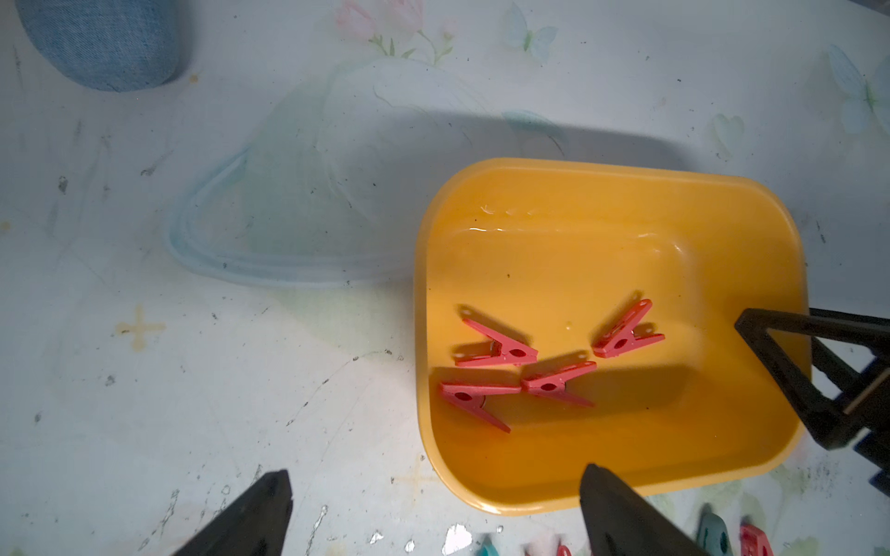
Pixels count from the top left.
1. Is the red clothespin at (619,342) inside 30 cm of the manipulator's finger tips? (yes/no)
yes
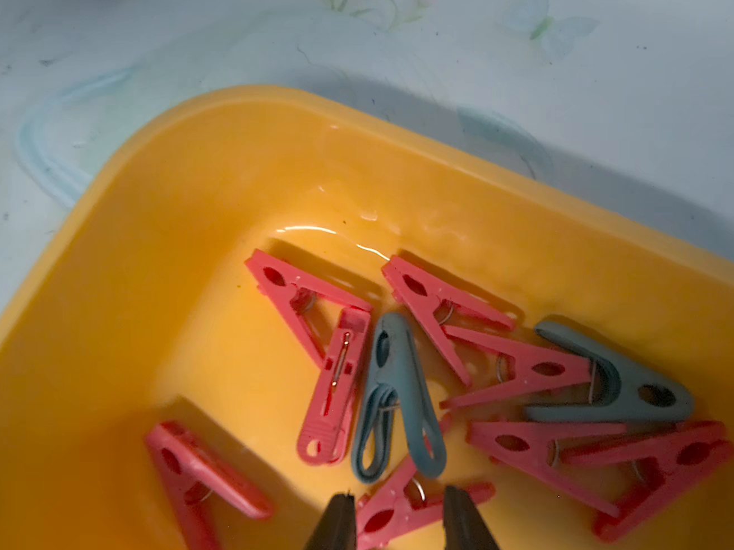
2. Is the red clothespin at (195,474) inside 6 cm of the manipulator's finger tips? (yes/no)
no
